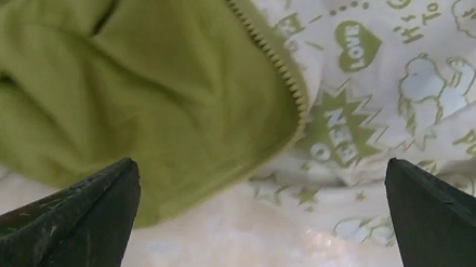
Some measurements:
Q: What is the forward (approach-axis) distance from the jaw tips to the zipper at x=252, y=27? Roughly is fine. Reply in plain English.
A: The along-axis distance from the fingertips to the zipper at x=252, y=27 works out to 9 centimeters.
